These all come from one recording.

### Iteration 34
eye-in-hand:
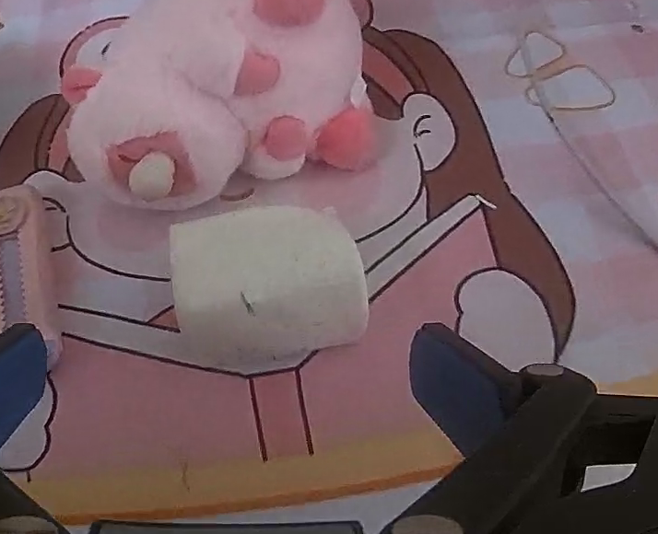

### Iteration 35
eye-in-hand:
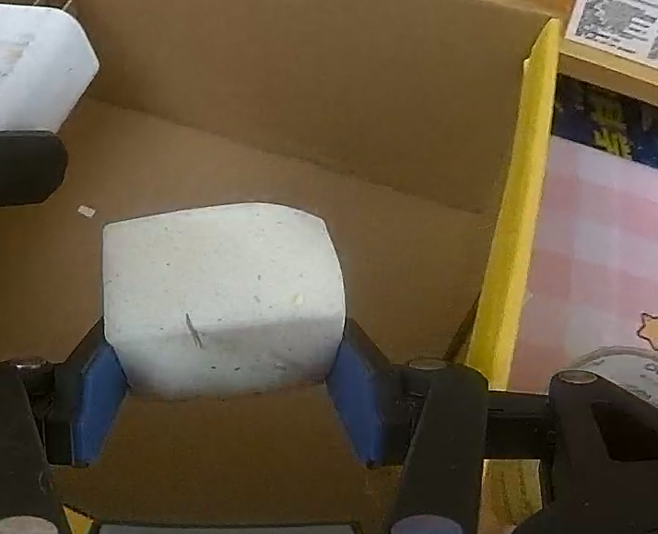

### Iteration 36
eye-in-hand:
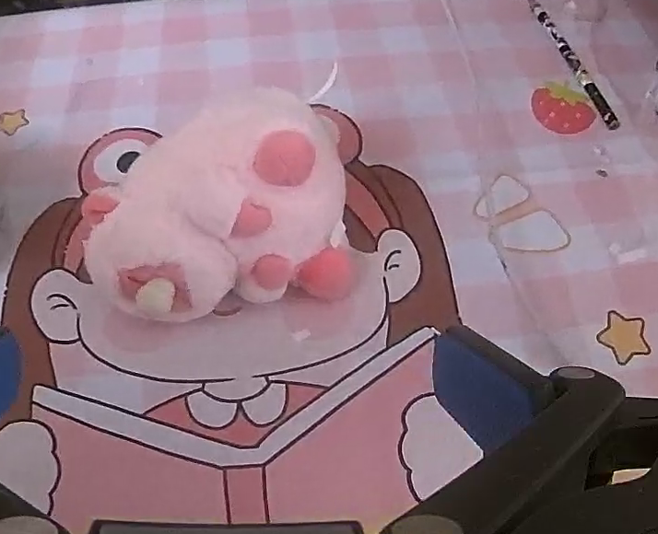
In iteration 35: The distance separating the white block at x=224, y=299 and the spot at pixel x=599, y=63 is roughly 30.2 centimetres.
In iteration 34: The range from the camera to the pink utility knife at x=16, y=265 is 21.2 centimetres.
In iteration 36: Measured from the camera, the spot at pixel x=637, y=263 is 30.3 centimetres away.
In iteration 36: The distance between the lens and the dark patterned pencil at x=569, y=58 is 37.7 centimetres.
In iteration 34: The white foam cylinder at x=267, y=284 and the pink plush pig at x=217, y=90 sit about 6.3 centimetres from each other.
